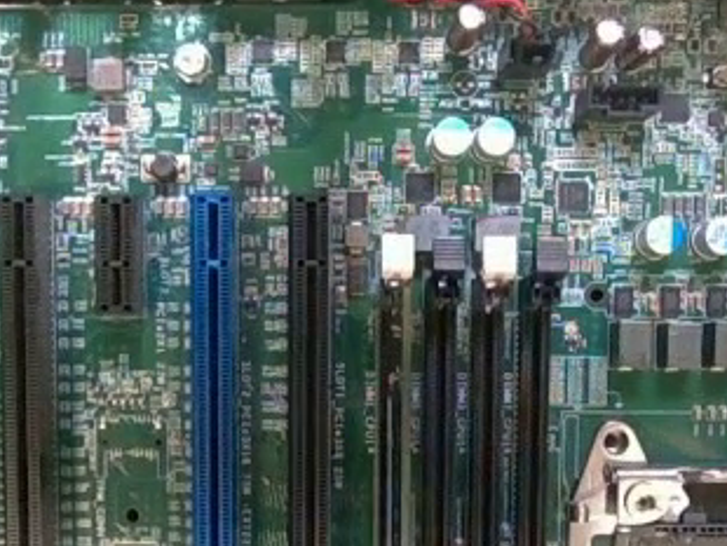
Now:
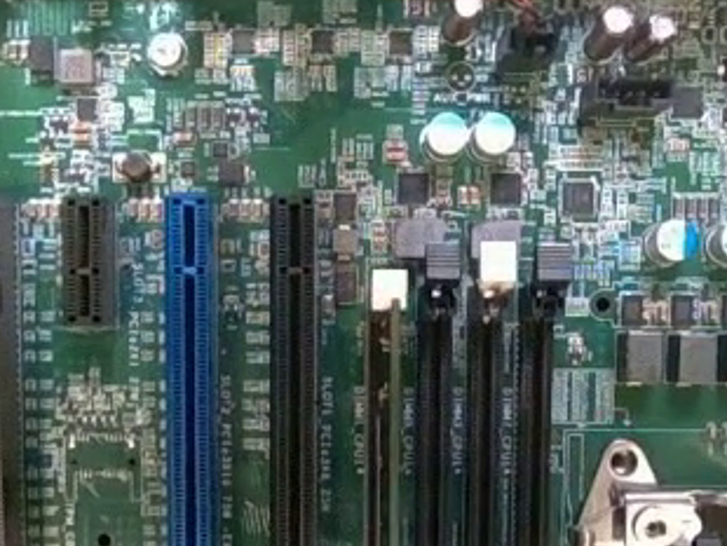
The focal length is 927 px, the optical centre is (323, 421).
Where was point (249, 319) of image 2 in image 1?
[268, 309]
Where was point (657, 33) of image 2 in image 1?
[646, 44]
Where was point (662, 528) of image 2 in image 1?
[652, 503]
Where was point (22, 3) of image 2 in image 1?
[57, 16]
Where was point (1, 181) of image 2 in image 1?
[37, 181]
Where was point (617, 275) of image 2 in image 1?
[610, 268]
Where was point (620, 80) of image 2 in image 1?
[612, 87]
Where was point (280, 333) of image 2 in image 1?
[297, 322]
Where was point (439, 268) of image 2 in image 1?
[445, 260]
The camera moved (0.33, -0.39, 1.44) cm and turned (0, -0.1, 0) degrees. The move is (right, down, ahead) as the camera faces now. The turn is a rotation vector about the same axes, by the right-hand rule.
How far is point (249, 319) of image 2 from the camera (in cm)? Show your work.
Match in image 1: (268, 309)
Lens distortion: small
Corrected for the turn = (268, 309) rotated by (0, 0.1, 0) degrees = (270, 309)
Parallax in x = 270 - 249 = 21 px
Pixels from centre = 270 - 323 = -53 px
Depth = (focal length * move right - pixels from centre * move ahead) / parallax = (927 * 0.33 - (-53) * 1.44) / 21 = (305.91 - (-76.32)) / 21 = 382.23 / 21 = 18.2 cm
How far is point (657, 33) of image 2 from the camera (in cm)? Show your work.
Match in image 1: (646, 44)
Lens distortion: small
Corrected for the turn = (646, 44) rotated by (0, 0.1, 0) degrees = (648, 44)
Parallax in y = 44 - 33 = 11 px
Pixels from centre = 44 - 421 = -377 px
Depth = (focal length * move down - pixels from centre * move ahead) / parallax = (927 * (-0.39) - (-377) * 1.44) / 11 = (-361.53 - (-542.88)) / 11 = 181.35 / 11 = 16.5 cm
